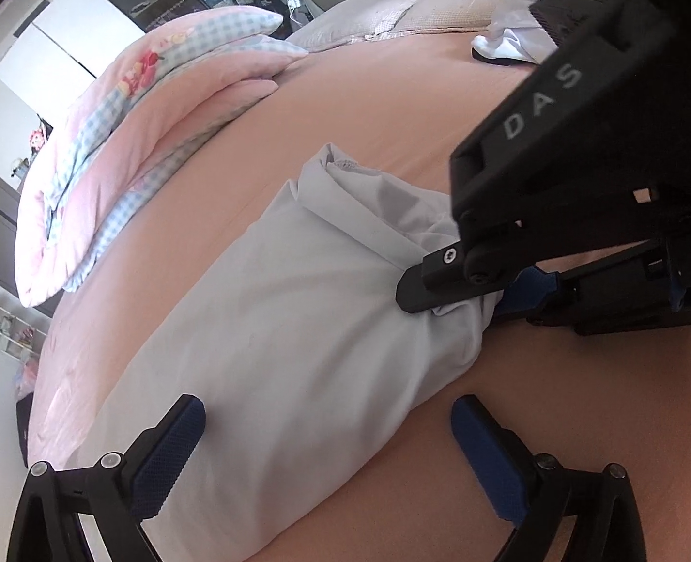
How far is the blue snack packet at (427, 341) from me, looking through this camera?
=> I can't tell, because I don't see any blue snack packet.
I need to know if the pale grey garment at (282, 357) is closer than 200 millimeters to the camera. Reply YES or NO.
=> YES.
